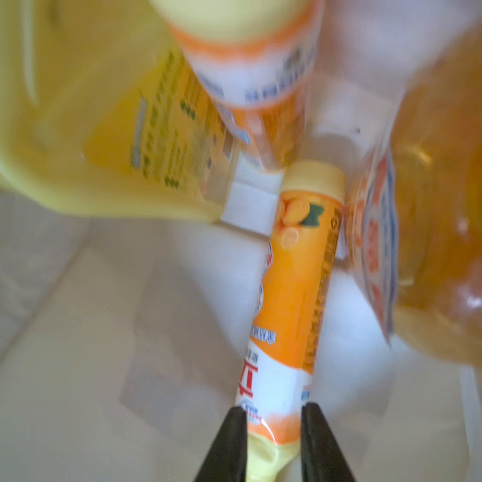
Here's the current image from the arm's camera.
Operator: Is the big yellow bottle located at [47, 99] more or less of a hazard to an arm working on the right side of the view than to one on the left?
Robot: less
Operator: Starting at the camera, which would the arm touch after the longer straight move, the small bottle located at [279, 360] or the big yellow bottle located at [47, 99]?
Robot: the small bottle
Operator: In a coordinate system for this image where y increases upward, would the big yellow bottle located at [47, 99] get a lower y value than the small bottle located at [279, 360]?
Robot: no
